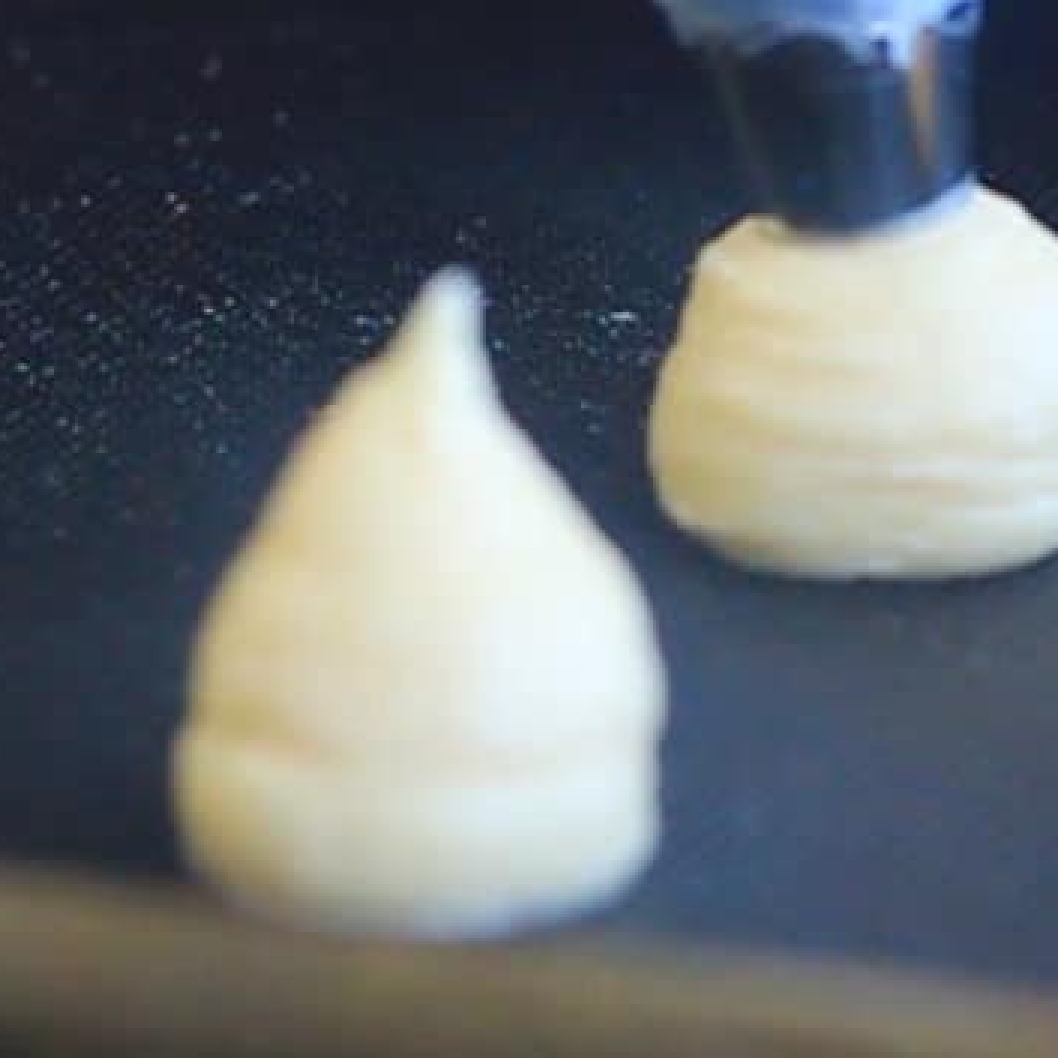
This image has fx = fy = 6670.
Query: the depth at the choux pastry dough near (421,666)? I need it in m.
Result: Roughly 0.470 m
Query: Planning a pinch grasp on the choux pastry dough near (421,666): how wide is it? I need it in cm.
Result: Roughly 3.3 cm
